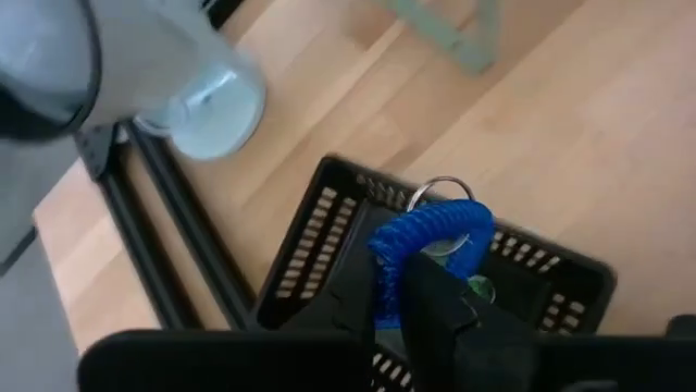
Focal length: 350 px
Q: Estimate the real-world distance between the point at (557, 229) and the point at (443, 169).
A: 0.077 m
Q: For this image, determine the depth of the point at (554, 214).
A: 0.207 m
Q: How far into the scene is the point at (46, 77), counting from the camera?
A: 0.179 m
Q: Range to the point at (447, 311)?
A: 0.065 m
